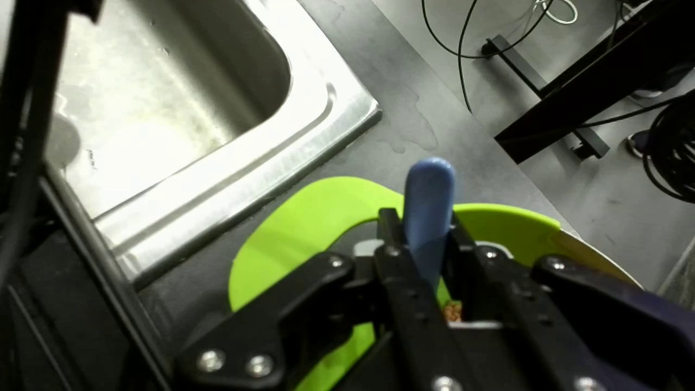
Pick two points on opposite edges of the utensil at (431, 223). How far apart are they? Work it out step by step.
True span ≈ 1.8 cm
Edges: (403, 222), (451, 225)
Span in the image = √((451 - 403)² + (225 - 222)²) = 48 px
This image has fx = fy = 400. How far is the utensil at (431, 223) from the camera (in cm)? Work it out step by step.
Distance from the camera = focal length × true span / span in the image = 400 × 1.8 / 48 = 15.0 cm
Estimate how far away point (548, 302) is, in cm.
9.5
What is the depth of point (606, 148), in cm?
150.3
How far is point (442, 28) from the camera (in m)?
1.583
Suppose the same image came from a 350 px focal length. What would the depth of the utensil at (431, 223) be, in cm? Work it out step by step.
Distance from the camera = focal length × true span / span in the image = 350 × 1.8 / 48 = 13.1 cm
